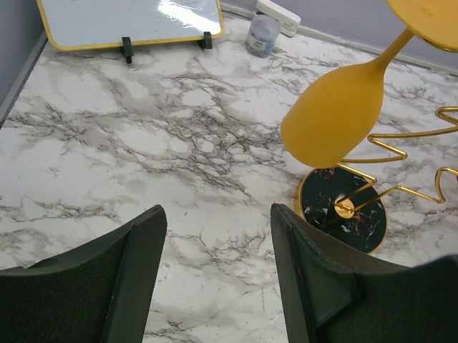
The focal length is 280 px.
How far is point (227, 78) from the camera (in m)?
0.527
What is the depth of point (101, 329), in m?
0.074
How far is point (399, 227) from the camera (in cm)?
47.0
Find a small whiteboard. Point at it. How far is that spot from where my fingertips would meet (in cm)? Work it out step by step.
Where the fingertips would meet: at (218, 210), depth ≈ 14.9 cm
Small whiteboard: at (76, 24), depth ≈ 43.8 cm
Ahead = object depth - fingertip depth = 43.8 - 14.9 = 28.9 cm
Right of the fingertips ≈ -23.7 cm
Down from the fingertips ≈ -25.6 cm
Straight-line distance = √(ahead² + right² + down²) = √(28.9² + (-23.7)² + (-25.6)²) = 45.3 cm
